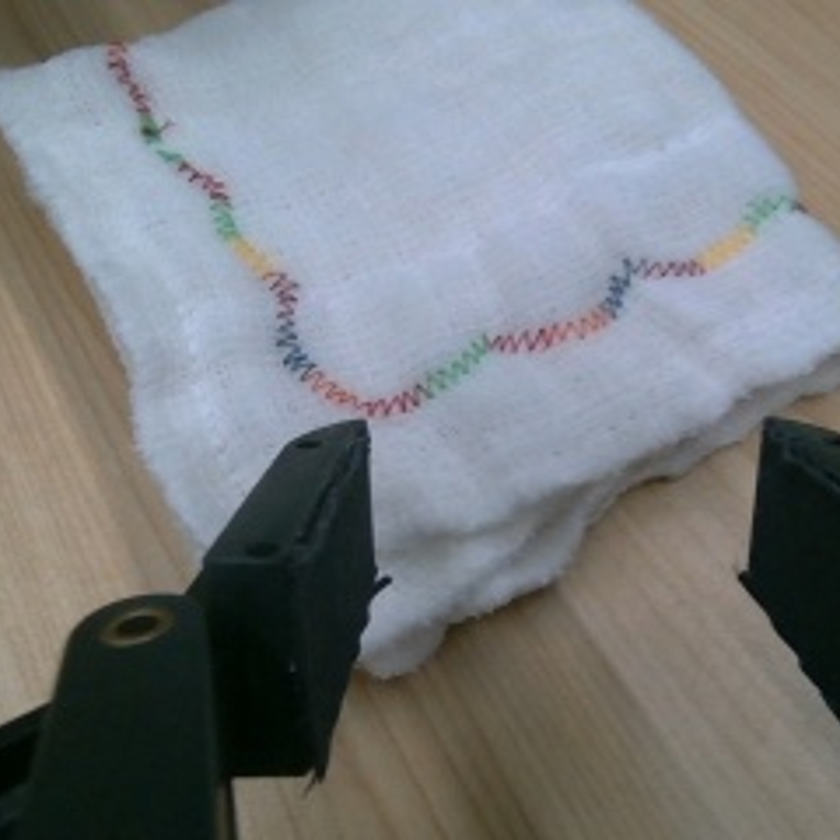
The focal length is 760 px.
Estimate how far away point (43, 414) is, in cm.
14.6
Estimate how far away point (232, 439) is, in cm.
12.4
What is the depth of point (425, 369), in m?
0.135
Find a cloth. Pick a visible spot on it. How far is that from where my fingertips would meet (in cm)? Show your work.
Where the fingertips would meet: pixel (559, 464), depth ~ 11.2 cm
Cloth: pixel (460, 225), depth ~ 14.7 cm
Ahead = object depth - fingertip depth = 14.7 - 11.2 = 3.5 cm
Right of the fingertips ~ -1.6 cm
Down from the fingertips ~ -4.4 cm
Straight-line distance = sqrt(ahead**2 + right**2 + down**2) = sqrt(3.5**2 + (-1.6)**2 + (-4.4)**2) = 5.8 cm
